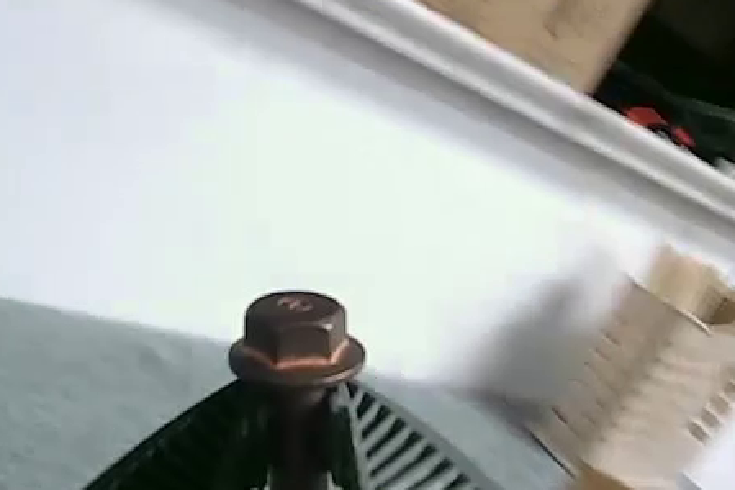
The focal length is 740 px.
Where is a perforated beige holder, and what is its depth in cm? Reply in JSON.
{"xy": [680, 354], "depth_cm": 55.0}
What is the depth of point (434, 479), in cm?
9.8
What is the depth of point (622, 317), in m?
0.581
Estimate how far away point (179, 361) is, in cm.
47.9
